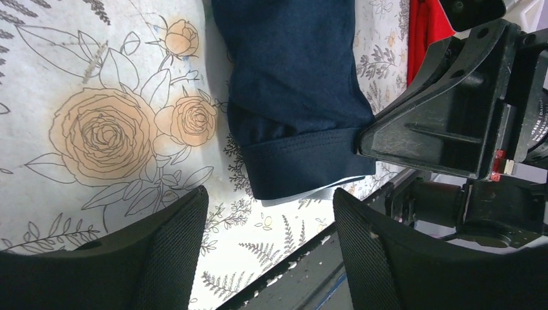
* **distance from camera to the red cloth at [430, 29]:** 0.35 meters
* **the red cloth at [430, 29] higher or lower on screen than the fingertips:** higher
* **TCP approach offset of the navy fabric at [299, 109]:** 0.03 meters
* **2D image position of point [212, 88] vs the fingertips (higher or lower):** higher
